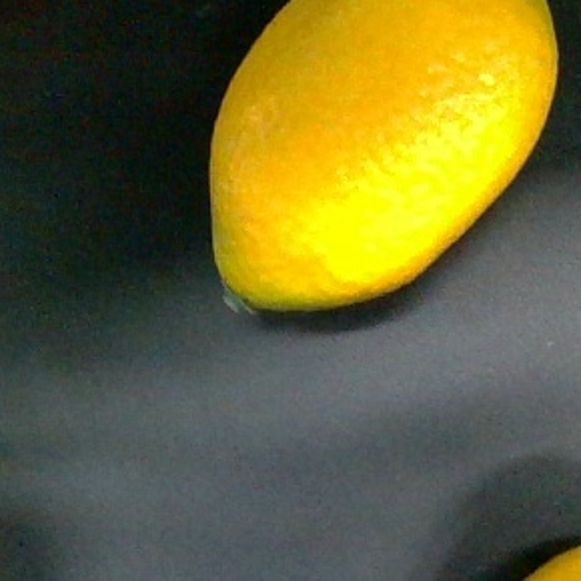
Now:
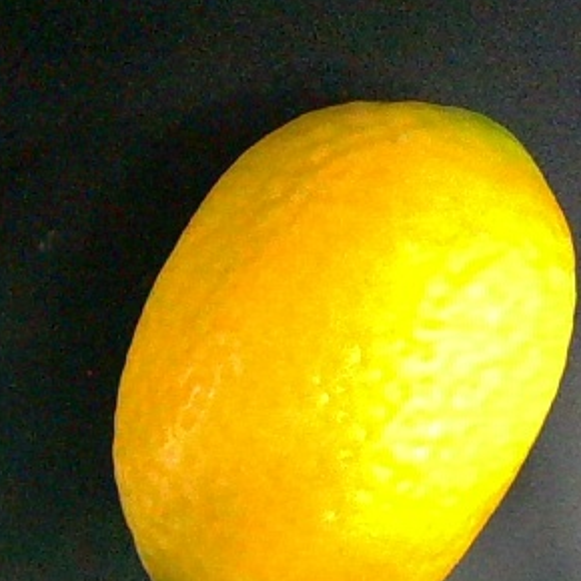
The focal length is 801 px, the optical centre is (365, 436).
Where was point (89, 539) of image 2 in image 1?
[176, 231]
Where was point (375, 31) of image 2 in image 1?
out of view
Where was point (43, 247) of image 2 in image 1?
[201, 12]
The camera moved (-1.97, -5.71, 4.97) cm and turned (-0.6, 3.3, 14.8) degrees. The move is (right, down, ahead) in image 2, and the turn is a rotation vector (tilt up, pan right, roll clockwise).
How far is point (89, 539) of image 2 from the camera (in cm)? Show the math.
In image 1: (176, 231)
Lens distortion: small
Without the rotation = (176, 231) rotated by (0.6, -3.3, -14.8) degrees = (78, 281)
Parallax in y = 281 - 539 = -258 px
Pixels from centre = 281 - 436 = -155 px
Depth = (focal length * move down - pixels from centre * move ahead) / parallax = (801 * (-5.71) - (-155) * 4.97) / (-258) = (-4573.71 - (-770.35)) / (-258) = -3803.36 / (-258) = 14.7 cm
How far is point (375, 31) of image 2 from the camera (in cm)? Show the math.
In image 1: out of view, so can't triangulate
Depth ≈ 13.3 cm
